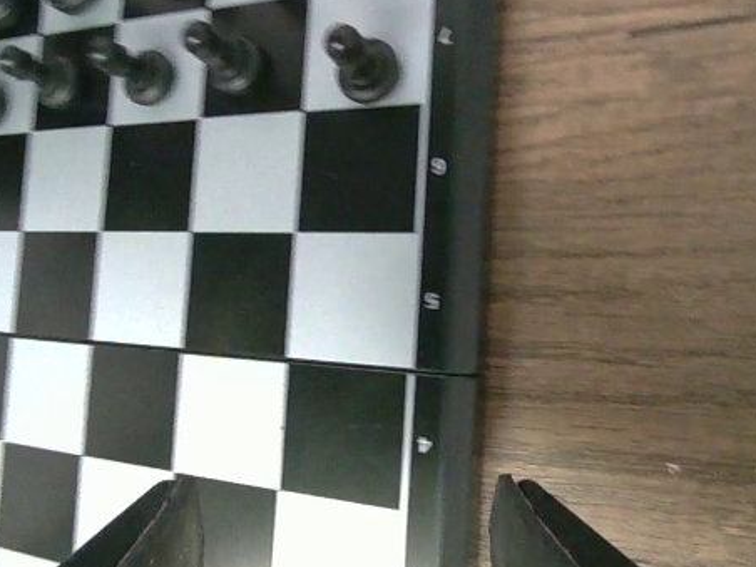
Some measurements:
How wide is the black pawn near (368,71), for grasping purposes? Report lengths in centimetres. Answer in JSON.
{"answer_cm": 1.4}
